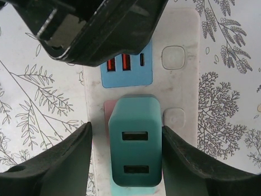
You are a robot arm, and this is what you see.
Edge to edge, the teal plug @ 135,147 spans 2.7 centimeters.
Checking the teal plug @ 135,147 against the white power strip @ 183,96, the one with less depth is the teal plug.
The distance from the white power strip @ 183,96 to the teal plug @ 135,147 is 5.6 centimeters.
